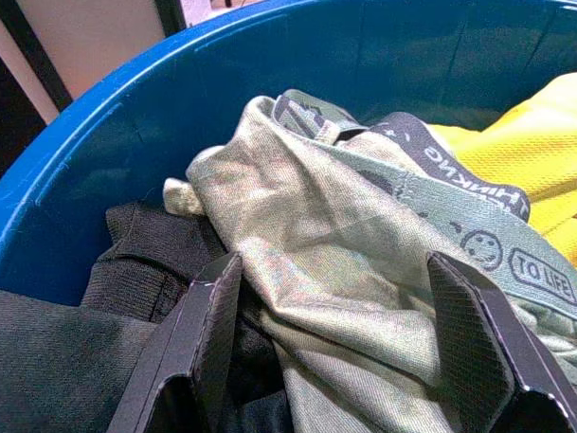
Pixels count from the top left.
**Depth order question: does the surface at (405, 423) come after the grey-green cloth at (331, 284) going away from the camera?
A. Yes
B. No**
B

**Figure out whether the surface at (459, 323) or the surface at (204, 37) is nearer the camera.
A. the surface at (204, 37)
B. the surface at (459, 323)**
B

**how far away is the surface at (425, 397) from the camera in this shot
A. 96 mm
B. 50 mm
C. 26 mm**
A

